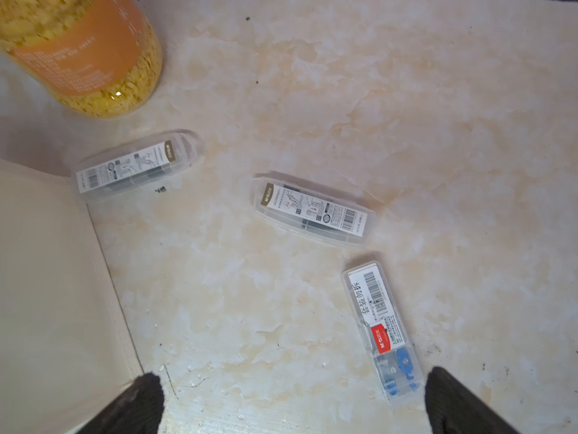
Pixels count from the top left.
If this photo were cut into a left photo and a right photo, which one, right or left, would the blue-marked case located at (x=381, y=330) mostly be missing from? left
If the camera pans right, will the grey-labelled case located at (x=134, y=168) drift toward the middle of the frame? no
